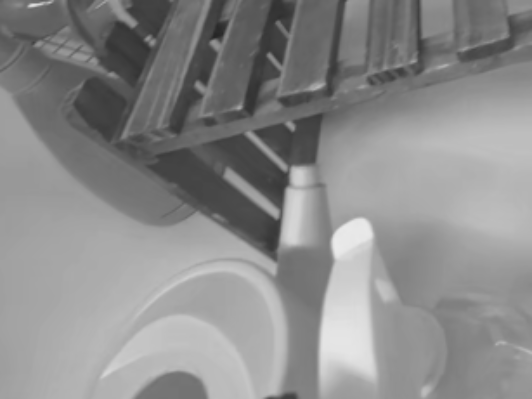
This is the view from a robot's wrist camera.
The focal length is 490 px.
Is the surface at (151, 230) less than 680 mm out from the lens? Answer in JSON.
{"value": true}

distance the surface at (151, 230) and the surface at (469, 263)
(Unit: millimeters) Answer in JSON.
{"value_mm": 271}

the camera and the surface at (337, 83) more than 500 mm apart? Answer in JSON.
{"value": false}

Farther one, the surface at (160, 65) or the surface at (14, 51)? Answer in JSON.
{"value": "surface at (14, 51)"}

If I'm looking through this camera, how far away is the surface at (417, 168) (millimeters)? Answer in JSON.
{"value_mm": 340}

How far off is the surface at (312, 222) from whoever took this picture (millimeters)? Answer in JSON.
{"value_mm": 261}

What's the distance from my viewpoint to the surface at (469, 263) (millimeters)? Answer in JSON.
{"value_mm": 287}

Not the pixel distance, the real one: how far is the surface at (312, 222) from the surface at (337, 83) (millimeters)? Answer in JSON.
{"value_mm": 74}

